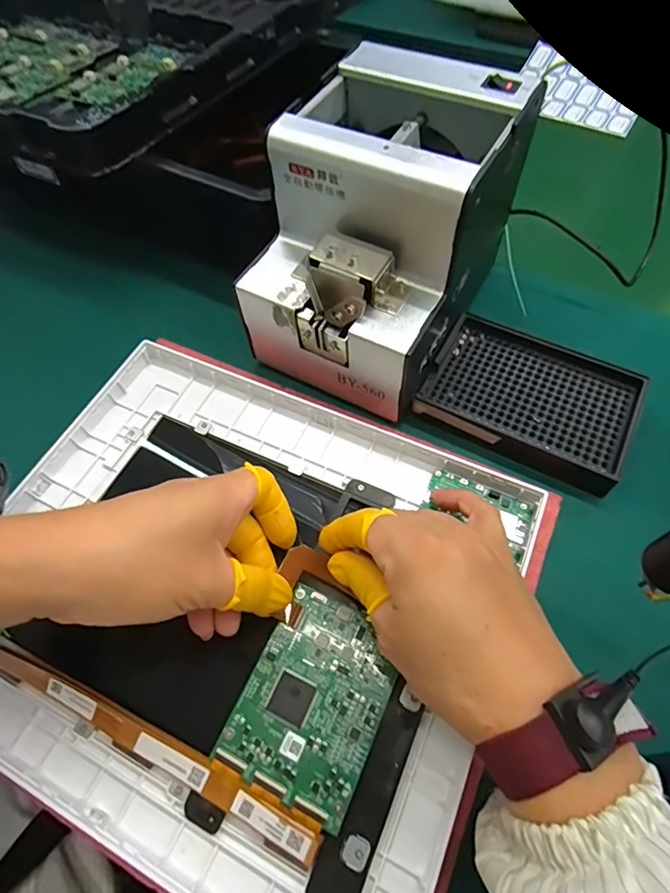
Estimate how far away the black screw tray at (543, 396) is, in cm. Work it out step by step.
Edges: (425, 377), (627, 449)
Physical span: about 15.1 cm
Apparent span = sqrt((627 - 425)^2 + (449 - 377)^2) = 214 px
Focal length: about 480 px
Distance from the camera = focal length * physical span / apparent span = 480 * 15.1 / 214 = 33.9 cm
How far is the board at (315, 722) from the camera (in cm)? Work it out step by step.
Edges: (362, 612), (273, 793)
Physical span: about 10.4 cm
Apparent span = sqrt((362 - 273)^2 + (793 - 612)^2) = 202 px
Distance from the camera = focal length * physical span / apparent span = 480 * 10.4 / 202 = 24.7 cm
